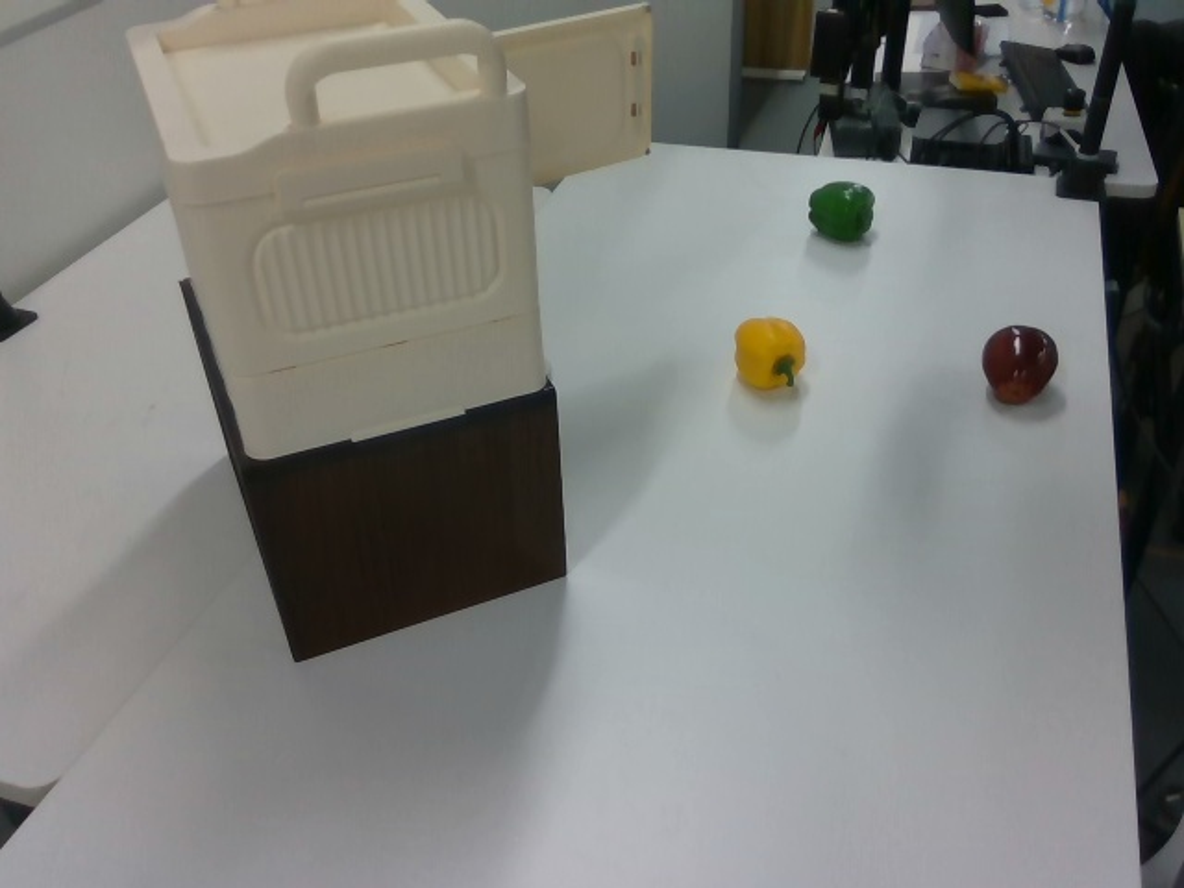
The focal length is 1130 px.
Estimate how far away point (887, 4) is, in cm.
111.0
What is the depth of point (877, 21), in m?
1.083
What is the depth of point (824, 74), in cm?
104.0
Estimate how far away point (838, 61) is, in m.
1.031
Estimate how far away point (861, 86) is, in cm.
115.0
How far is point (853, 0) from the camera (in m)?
1.030
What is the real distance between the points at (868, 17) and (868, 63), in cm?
9.0
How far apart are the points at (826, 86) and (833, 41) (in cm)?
4.9
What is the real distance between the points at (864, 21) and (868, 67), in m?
0.093
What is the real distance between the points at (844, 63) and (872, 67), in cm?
9.8
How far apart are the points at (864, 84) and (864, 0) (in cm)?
10.9
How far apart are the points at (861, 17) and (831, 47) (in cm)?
5.3
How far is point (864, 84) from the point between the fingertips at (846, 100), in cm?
4.4
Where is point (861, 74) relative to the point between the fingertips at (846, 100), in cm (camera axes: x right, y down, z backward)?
2.0, -3.3, -2.3
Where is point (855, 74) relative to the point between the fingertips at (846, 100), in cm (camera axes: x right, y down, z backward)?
1.5, -3.4, -2.6
